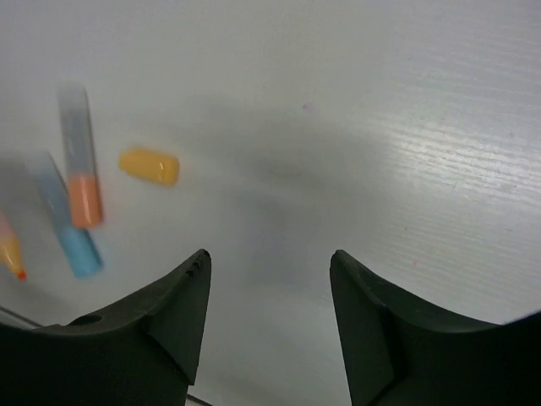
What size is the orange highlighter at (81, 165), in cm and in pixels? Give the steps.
Actual size ≈ 12.2 cm
Edge pixels: (72, 84), (88, 228)
Size in pixels = √((88 − 72)² + (228 − 84)²) = 145 px
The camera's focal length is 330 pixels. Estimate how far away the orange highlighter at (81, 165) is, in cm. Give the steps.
Distance = focal length × actual size / size in pixels = 330 × 12.2 / 145 = 27.8 cm
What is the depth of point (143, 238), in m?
0.280
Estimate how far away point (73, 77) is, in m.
0.275
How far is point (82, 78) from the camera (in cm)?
27.3
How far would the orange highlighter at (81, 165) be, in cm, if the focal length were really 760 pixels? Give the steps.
Distance = focal length × actual size / size in pixels = 760 × 12.2 / 145 = 63.9 cm
